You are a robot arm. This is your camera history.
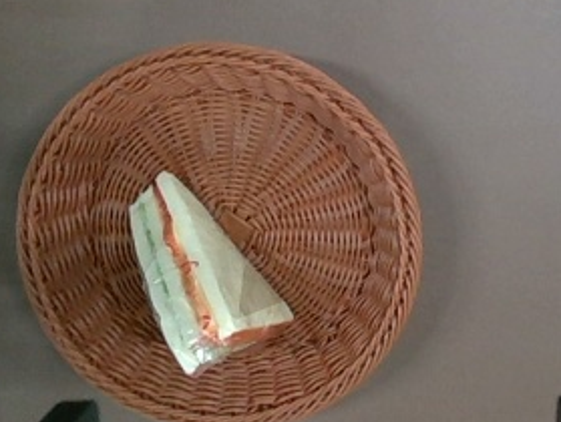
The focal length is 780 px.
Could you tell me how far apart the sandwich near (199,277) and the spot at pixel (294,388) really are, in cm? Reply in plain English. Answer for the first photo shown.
The straight-line distance between the sandwich near (199,277) and the spot at pixel (294,388) is 13.3cm.

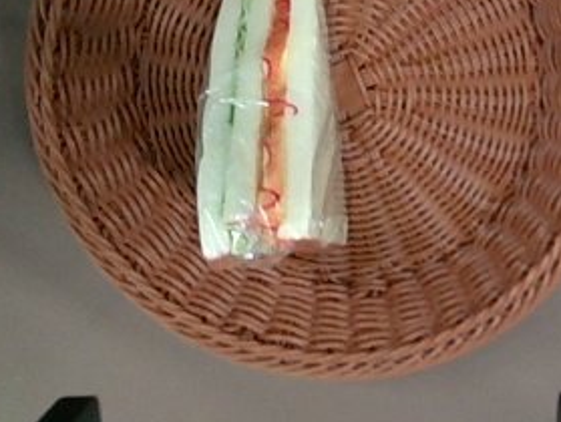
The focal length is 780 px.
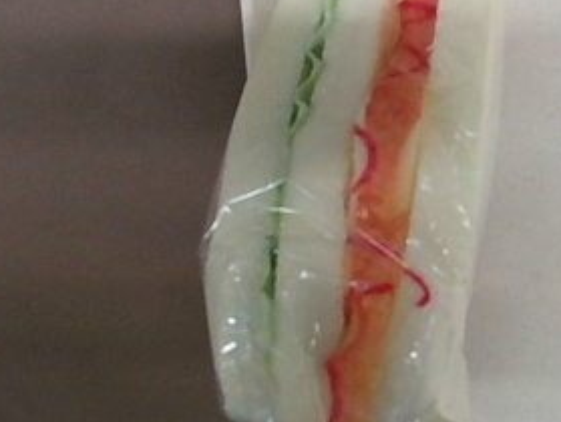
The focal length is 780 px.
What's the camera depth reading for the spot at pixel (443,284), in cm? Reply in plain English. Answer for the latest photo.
The spot at pixel (443,284) sits 13.3cm from the camera.

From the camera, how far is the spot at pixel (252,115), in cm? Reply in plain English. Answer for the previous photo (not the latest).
The camera's distance to the spot at pixel (252,115) comes out to 34.6cm.

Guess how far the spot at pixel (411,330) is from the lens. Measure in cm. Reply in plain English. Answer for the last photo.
Measured from the camera, the spot at pixel (411,330) is 13.0cm away.

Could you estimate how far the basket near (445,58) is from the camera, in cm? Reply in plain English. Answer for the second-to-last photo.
Measured from the camera, the basket near (445,58) is 38.9cm away.

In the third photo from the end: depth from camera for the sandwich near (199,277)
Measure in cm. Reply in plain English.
From where the picture was taken, the sandwich near (199,277) is about 54.9cm away.

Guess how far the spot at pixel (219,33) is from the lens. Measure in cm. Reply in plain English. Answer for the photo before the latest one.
From where the picture was taken, the spot at pixel (219,33) is about 37.5cm away.

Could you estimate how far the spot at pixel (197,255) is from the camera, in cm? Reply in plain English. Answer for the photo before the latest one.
Along the camera's viewing axis, the spot at pixel (197,255) is 44.5cm out.

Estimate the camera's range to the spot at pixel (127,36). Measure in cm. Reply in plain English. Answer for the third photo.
Looking through the camera, the spot at pixel (127,36) is about 24.1cm away.

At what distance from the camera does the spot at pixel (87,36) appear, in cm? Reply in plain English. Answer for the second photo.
From the lens, the spot at pixel (87,36) is about 40.5cm away.

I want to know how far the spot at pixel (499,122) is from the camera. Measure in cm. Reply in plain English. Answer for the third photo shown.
The distance from the camera to the spot at pixel (499,122) is 21.7cm.

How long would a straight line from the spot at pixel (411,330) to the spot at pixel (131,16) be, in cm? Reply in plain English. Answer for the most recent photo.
The distance from the spot at pixel (411,330) to the spot at pixel (131,16) is 14.8cm.

